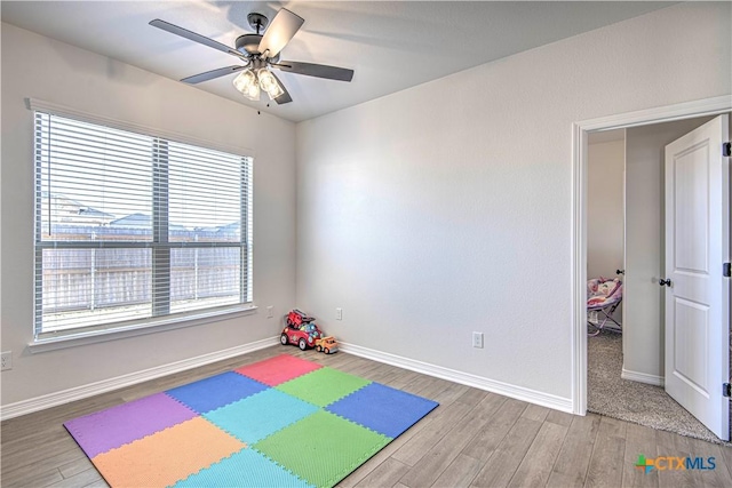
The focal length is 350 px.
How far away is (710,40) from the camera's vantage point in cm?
211

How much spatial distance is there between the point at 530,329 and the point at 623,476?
1059 millimetres

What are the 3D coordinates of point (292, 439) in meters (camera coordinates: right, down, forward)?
(-0.47, 1.24, 2.19)

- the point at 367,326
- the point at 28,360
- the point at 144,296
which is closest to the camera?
the point at 28,360

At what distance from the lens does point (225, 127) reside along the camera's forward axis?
12.2 feet

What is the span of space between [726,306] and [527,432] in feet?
4.79

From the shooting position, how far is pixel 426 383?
3080 mm

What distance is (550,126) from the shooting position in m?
2.65

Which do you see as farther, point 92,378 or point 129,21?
point 92,378

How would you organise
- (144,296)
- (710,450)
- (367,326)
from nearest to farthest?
(710,450), (144,296), (367,326)

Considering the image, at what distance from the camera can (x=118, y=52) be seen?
2.78 meters

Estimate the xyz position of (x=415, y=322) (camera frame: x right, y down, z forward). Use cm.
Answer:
(49, 78, 341)

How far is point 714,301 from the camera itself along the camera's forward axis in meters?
2.23

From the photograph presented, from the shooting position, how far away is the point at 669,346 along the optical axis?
108 inches

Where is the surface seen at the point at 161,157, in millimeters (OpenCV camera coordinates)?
(-1917, -816, 3248)

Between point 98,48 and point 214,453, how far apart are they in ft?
10.2

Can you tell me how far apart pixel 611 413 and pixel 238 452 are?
257 cm

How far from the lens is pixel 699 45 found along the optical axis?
213 centimetres

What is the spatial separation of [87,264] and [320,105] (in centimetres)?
266

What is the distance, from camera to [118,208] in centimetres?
296

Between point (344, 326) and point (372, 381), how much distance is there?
98 cm

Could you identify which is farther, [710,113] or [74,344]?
[74,344]

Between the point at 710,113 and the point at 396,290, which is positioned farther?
the point at 396,290
